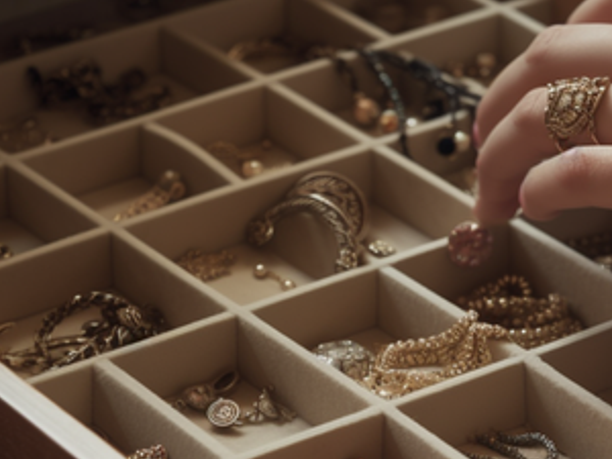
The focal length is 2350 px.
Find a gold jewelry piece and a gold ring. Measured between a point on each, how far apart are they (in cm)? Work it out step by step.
Gold jewelry piece: pixel (82, 343), depth ≈ 74.3 cm
Gold ring: pixel (574, 109), depth ≈ 72.8 cm
Gap in the image plane ≈ 17.1 cm
Depth gap = 74.3 - 72.8 = 1.5 cm
Distance = √(gap in the image plane² + depth gap²) = √(17.1² + 1.5²) = 17.2 cm
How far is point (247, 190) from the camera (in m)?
0.791
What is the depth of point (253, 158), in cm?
84.8
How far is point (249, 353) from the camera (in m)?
0.728
